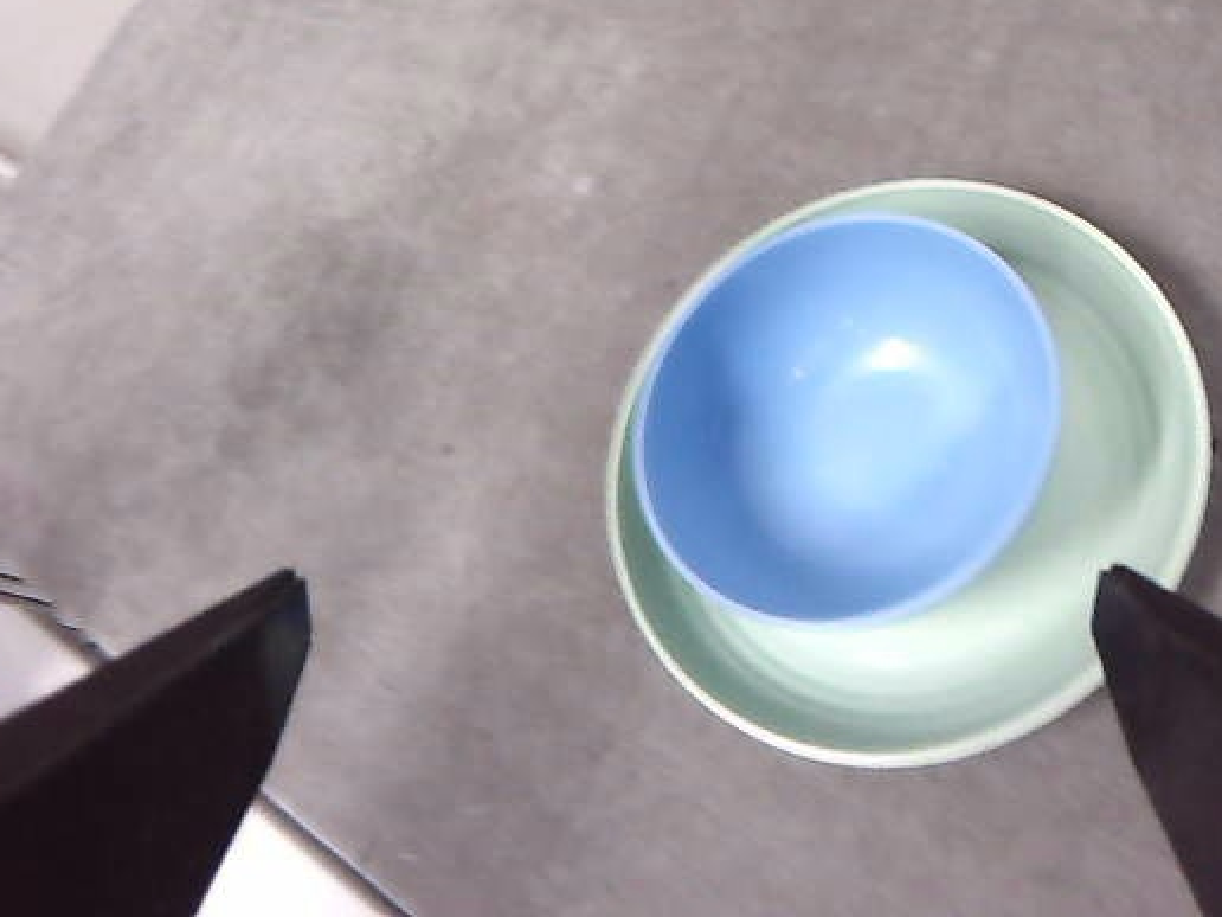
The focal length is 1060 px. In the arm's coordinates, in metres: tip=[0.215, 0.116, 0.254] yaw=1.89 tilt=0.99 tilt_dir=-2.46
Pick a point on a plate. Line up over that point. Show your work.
Plate: at (1123, 491)
Going straight down, the gripper lands at: (1088, 826)
Offset right in the picture: about 0.027 m
Offset up in the picture: about 0.093 m
Picture right, in the arm's axes = (cos(yaw), sin(yaw)) = (cos(1.89), sin(1.89)) = (-0.314, 0.949)
Picture up, in the arm's axes = (-sin(yaw), cos(yaw)) = (-0.949, -0.314)
Move = offset right * picture right + offset up * picture up = 0.027 * (-0.314, 0.949) + 0.093 * (-0.949, -0.314) = (-0.097, -0.004) m
New position = tip + move = (0.215, 0.116) + (-0.097, -0.004) = (0.118, 0.112) m
Length of the move = sqrt((-0.097)^2 + (-0.004)^2) = 0.097 m
Lined up already (within 0.02 m)? 0.097 >= 0.02, so no
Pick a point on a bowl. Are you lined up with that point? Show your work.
Bowl: at (844, 415)
Going straight down, the gripper lands at: (1088, 826)
Offset right in the picture: about -0.060 m
Offset up in the picture: about 0.135 m
Picture right, in the arm's axes = (cos(yaw), sin(yaw)) = (cos(1.89), sin(1.89)) = (-0.314, 0.949)
Picture up, in the arm's axes = (-sin(yaw), cos(yaw)) = (-0.949, -0.314)
Move = offset right * picture right + offset up * picture up = -0.060 * (-0.314, 0.949) + 0.135 * (-0.949, -0.314) = (-0.109, -0.099) m
New position = tip + move = (0.215, 0.116) + (-0.109, -0.099) = (0.106, 0.017) m
Length of the move = sqrt((-0.109)^2 + (-0.099)^2) = 0.147 m
Lined up (within 0.02 m)? 0.147 >= 0.02, so no
